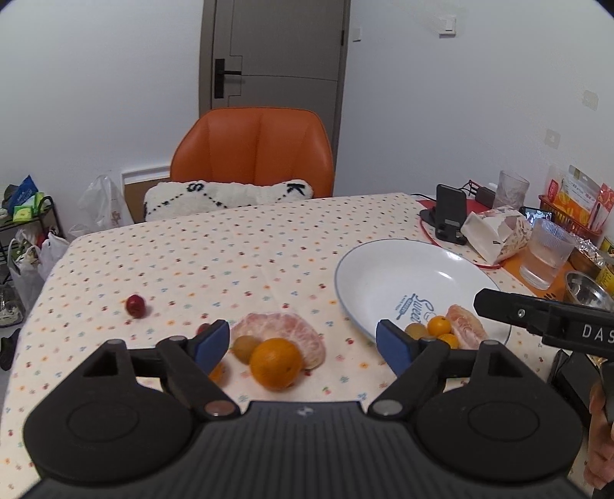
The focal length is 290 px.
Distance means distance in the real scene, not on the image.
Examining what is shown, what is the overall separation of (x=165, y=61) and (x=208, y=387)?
5.594 ft

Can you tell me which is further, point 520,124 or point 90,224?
point 90,224

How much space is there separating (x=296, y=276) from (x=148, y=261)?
209mm

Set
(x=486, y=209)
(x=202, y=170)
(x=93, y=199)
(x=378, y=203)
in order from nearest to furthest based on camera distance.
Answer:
(x=378, y=203), (x=486, y=209), (x=202, y=170), (x=93, y=199)

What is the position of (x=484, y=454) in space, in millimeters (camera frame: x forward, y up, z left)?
(37, -39, -35)

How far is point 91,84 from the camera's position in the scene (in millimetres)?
1019

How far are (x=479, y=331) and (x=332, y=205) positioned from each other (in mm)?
375

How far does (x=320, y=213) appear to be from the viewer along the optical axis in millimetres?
514

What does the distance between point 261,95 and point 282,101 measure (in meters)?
0.134

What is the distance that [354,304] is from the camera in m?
0.291

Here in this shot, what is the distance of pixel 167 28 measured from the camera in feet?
3.404

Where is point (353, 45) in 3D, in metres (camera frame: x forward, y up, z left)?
(1.388, 1.300, -0.301)

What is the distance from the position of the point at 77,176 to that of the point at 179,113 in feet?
2.398

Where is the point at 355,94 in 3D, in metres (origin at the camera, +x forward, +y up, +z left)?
(1.511, 0.978, -0.307)

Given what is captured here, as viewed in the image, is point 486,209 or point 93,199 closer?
point 486,209

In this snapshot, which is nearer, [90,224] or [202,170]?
[202,170]

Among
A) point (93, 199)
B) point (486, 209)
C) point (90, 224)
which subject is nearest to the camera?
point (486, 209)

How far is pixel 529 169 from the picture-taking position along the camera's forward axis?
2.232ft

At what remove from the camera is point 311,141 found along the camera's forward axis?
2.415ft

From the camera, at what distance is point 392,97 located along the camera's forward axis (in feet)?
4.040

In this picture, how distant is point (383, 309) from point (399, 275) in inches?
2.66

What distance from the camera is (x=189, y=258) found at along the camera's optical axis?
37.0 centimetres

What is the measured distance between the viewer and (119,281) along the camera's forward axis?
31.6cm
